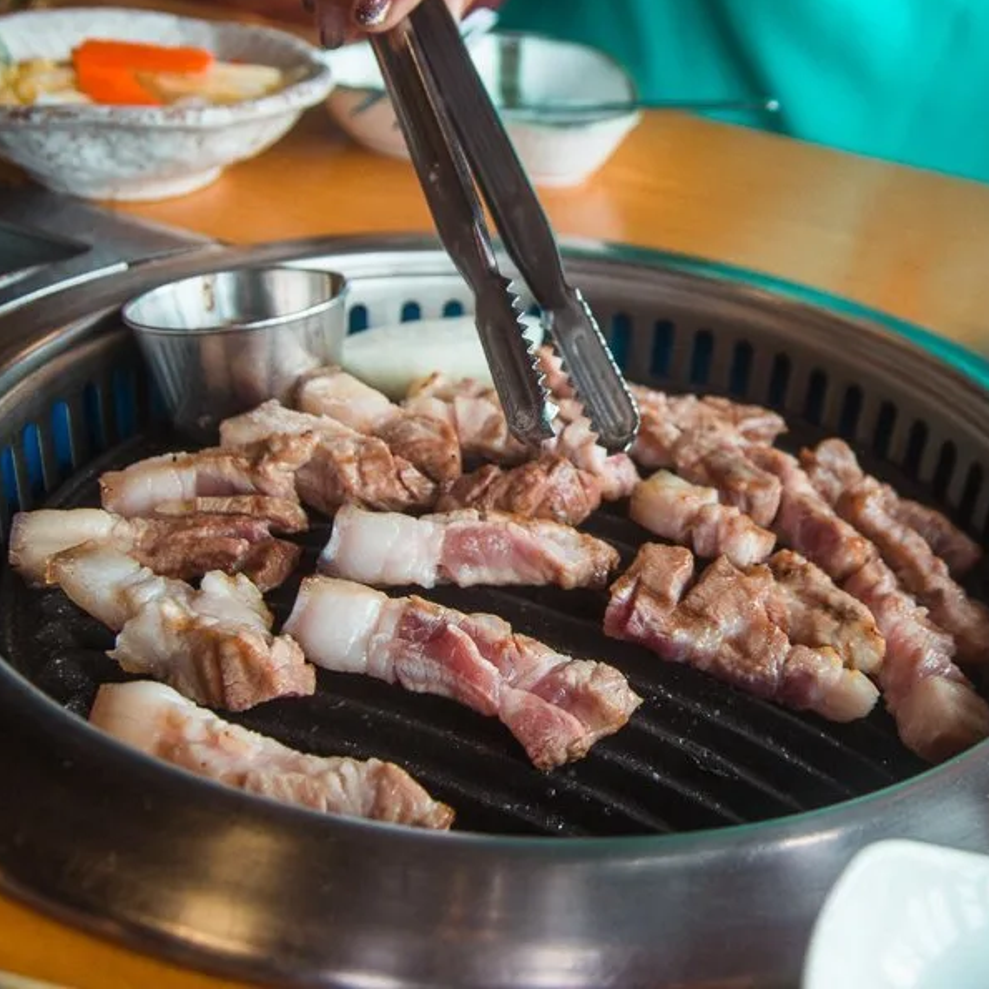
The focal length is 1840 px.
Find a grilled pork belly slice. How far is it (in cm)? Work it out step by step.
Pixel: (260, 757)
Opposite edges: (97, 705), (451, 820)
Size in the image = √((451 − 97)² + (820 − 705)²) = 372 px
Actual size ≈ 8.9 cm
Distance from the camera = focal length × actual size / size in the image = 1840 × 8.9 / 372 = 44.0 cm
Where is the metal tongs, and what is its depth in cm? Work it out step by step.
Pixel: (517, 215)
Opposite edges: (406, 22), (612, 446)
Size in the image = √((612 − 406)² + (446 − 22)²) = 471 px
Actual size ≈ 13.8 cm
Distance from the camera = focal length × actual size / size in the image = 1840 × 13.8 / 471 = 53.9 cm
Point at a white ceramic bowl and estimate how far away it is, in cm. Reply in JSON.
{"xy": [122, 132], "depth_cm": 63.5}
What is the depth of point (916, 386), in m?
0.61
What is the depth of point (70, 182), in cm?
66.1
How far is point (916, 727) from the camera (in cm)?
49.0
